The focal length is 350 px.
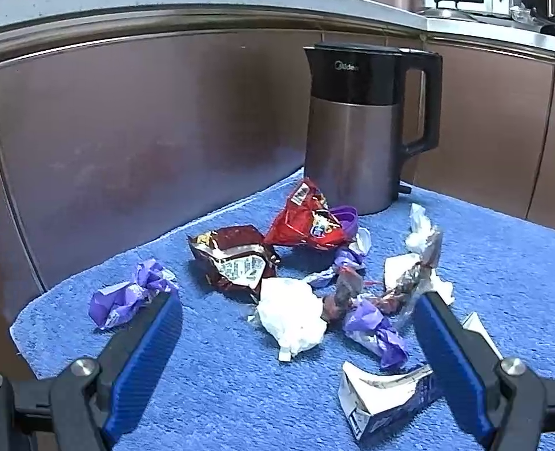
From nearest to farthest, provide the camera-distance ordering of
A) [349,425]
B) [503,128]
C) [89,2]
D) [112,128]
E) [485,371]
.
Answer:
[485,371] < [349,425] < [89,2] < [112,128] < [503,128]

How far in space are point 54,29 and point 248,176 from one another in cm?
37.4

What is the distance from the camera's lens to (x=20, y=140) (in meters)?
0.29

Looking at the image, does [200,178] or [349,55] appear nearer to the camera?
[349,55]

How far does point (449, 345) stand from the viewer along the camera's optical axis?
8.6 cm

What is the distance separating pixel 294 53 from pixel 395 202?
12.09 inches

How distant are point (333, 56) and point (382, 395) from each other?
0.40m

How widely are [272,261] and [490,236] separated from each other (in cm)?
31.2

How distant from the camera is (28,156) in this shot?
0.985 feet

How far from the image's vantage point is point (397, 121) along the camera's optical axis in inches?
18.27

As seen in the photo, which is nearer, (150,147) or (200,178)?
(150,147)

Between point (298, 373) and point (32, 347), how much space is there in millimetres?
266

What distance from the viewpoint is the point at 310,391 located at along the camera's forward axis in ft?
0.84

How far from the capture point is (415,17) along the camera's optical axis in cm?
86.3

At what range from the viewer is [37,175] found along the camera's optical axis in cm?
31.6

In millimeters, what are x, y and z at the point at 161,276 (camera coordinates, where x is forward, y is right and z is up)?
(331, -114, -51)

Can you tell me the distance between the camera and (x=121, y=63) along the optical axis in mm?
346

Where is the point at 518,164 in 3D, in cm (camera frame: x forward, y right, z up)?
(92.8, 78.0, 18.5)

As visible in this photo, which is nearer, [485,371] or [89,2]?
[485,371]

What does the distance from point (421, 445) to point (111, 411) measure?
0.23 meters

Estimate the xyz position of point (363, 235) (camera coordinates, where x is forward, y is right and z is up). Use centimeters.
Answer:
(42.5, 10.6, -1.3)

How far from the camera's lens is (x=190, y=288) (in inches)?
14.60

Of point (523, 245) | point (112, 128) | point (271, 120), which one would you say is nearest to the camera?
point (112, 128)
